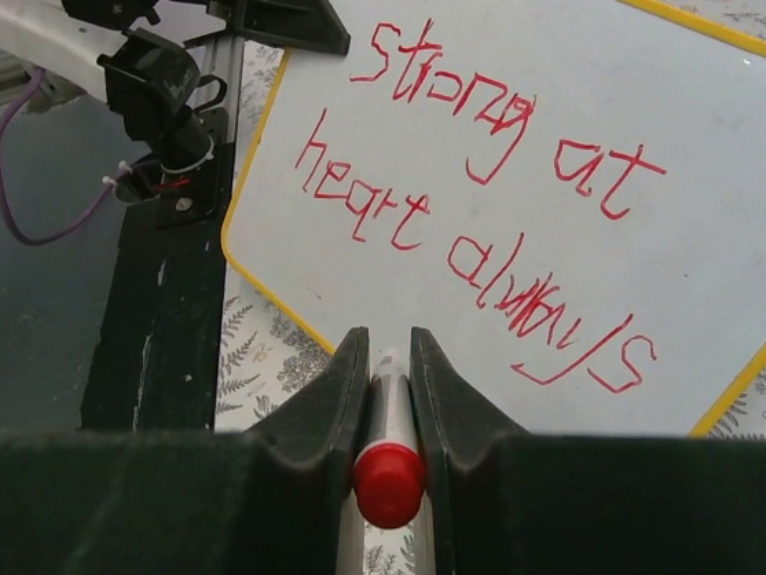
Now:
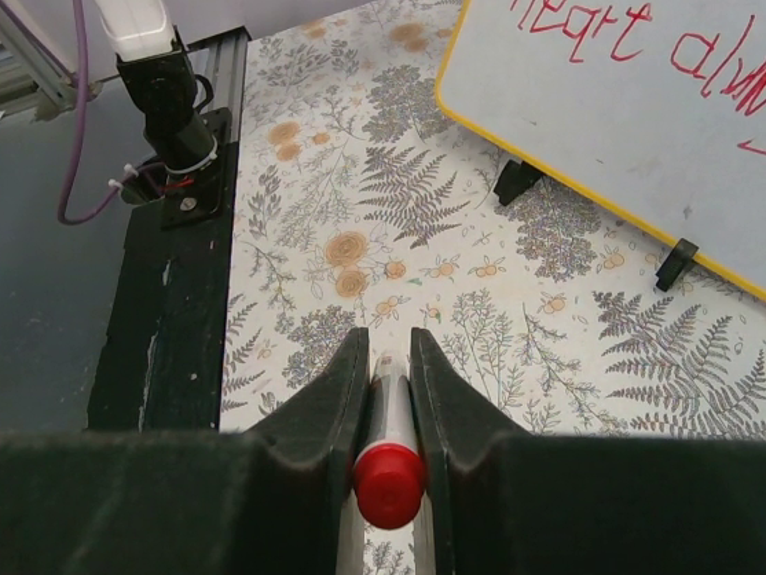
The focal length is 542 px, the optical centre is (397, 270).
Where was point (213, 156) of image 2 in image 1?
[210, 156]
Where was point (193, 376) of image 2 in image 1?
[187, 377]
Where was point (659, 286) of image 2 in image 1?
hidden
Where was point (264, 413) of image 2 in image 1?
[259, 416]
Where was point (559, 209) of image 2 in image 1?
hidden
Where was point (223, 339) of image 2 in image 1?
[218, 341]
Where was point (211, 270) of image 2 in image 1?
[206, 271]
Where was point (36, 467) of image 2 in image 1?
on the gripper
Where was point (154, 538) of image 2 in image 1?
on the gripper
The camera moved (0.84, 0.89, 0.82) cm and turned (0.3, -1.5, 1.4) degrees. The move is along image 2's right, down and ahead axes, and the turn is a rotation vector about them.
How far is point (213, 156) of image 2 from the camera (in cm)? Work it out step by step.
Same point in image 1: (210, 156)
Lens distortion: small
Without the rotation = (210, 156) rotated by (-0.3, 1.5, -1.4) degrees = (223, 164)
Parallax in x = 223 - 213 = 10 px
Pixels from centre = 223 - 397 = -174 px
Depth = (focal length * move right - pixels from centre * move ahead) / parallax = (542 * 0.84 - (-174) * 0.82) / 10 = (455.28 - (-142.68)) / 10 = 597.96 / 10 = 59.8 cm
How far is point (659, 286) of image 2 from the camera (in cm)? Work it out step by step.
Same point in image 1: hidden, so can't triangulate
Depth: about 38.1 cm
